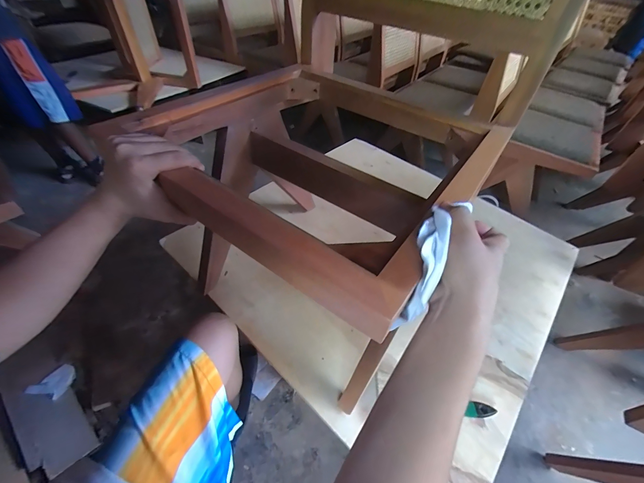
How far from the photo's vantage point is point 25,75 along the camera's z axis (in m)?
1.169

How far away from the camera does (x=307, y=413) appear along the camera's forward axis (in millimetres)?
902

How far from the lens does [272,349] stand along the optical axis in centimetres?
67.2

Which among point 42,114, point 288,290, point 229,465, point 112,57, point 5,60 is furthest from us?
point 112,57

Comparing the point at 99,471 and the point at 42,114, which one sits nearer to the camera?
the point at 99,471

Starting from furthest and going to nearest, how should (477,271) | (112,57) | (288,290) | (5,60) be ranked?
(112,57), (5,60), (288,290), (477,271)

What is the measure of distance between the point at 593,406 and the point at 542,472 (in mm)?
357

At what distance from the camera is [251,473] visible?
799 millimetres

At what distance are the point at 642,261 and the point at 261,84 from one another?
3.755 feet

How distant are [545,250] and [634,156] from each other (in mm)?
733

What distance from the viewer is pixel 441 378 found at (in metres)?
0.239

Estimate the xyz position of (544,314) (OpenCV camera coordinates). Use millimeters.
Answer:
(611, 202, 783)

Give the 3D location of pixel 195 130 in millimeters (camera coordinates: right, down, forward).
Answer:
(-212, -187, 485)

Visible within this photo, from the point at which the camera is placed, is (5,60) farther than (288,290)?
Yes

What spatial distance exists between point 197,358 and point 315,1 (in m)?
0.759

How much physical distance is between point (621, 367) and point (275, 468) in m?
1.363

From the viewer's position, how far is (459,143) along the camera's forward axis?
50.8 cm

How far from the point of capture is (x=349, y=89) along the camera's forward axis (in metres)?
0.611

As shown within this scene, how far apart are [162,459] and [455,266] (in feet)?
1.644

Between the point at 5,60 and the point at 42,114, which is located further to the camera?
the point at 42,114

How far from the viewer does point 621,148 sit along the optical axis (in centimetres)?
165.4

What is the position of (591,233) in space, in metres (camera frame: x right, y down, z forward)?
(1.375, -0.041, 1.460)

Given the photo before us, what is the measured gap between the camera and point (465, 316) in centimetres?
24.8
